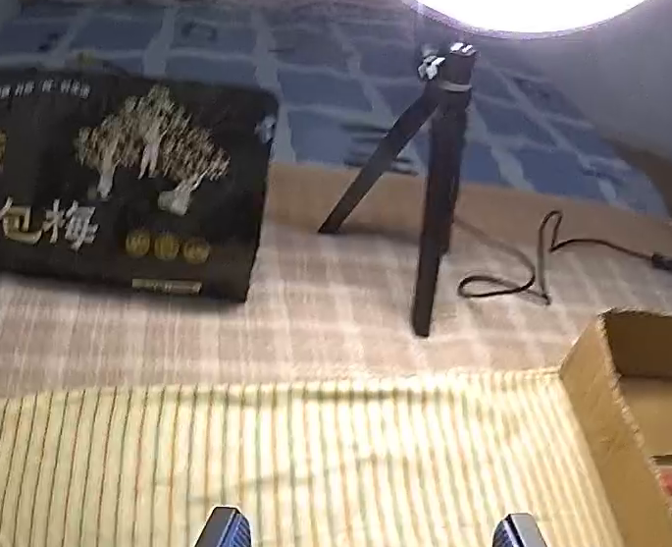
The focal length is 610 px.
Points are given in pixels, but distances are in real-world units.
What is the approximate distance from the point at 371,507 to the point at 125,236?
22.9cm

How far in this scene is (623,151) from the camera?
1.863 metres

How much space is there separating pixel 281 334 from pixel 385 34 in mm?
828

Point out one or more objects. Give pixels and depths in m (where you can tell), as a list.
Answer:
- black printed bag (104,193): 0.368 m
- black tripod (441,184): 0.411 m
- cardboard box (619,381)

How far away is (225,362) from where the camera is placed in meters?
0.374

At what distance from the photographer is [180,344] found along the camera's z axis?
37.9 cm

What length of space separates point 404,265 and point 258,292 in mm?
128

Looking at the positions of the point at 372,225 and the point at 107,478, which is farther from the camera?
the point at 372,225

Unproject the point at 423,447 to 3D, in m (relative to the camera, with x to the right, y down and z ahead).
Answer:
(0.052, 0.103, 0.350)

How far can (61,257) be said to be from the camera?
0.383 m

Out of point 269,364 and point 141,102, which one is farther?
point 269,364

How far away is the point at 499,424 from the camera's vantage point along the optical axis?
37.4cm

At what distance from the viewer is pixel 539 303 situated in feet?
1.621

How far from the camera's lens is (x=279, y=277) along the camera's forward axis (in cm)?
45.2

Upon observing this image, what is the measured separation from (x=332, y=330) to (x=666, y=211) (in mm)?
593

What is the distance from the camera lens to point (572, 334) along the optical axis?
1.550 ft

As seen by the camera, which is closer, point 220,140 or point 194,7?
point 220,140

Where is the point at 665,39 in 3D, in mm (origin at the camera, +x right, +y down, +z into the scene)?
(1052, -812, 1675)
